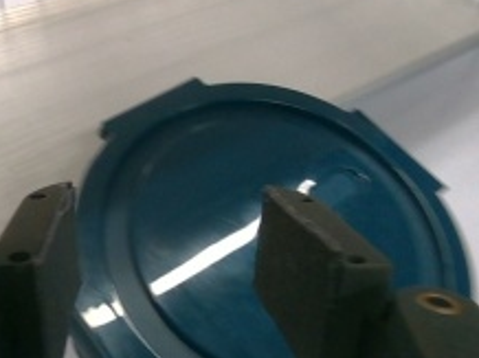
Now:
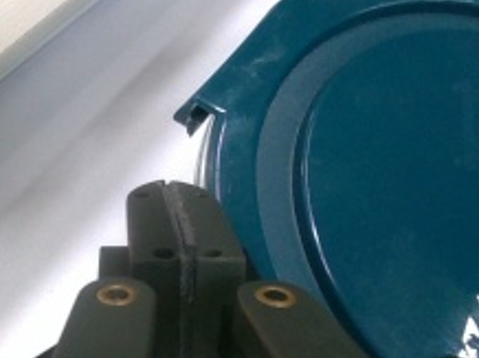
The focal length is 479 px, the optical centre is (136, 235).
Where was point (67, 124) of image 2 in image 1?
hidden
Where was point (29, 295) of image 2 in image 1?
hidden
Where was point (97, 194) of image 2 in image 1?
hidden
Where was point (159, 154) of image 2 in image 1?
hidden
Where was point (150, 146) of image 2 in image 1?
hidden
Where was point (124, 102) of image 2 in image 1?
hidden
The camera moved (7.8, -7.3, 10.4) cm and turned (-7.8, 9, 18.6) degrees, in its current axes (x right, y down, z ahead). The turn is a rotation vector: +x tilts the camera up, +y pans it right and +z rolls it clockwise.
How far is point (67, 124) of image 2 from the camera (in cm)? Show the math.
Match in image 1: hidden, so can't triangulate
Depth ≈ 18.2 cm
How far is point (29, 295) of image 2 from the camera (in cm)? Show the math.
Match in image 1: hidden, so can't triangulate
Depth ≈ 15.6 cm
